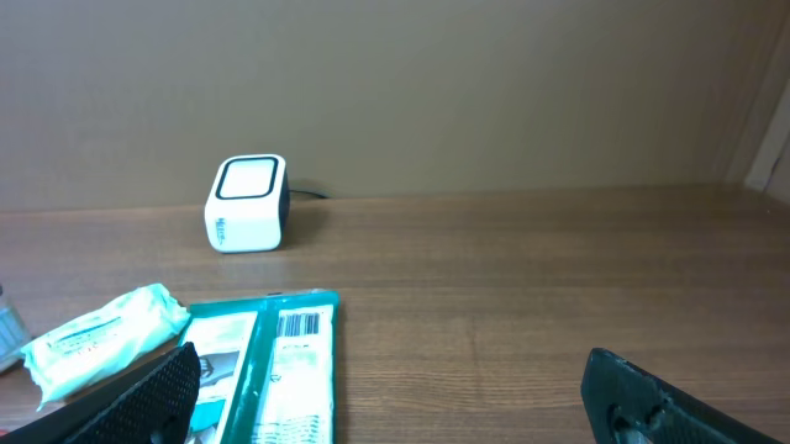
Is the pale pouch positioned to the left or right of the gripper in this frame?
Left
Q: how far are the fingertips from the green packet?
26.7 centimetres
Depth of the pale pouch from the viewer?
31.8 centimetres
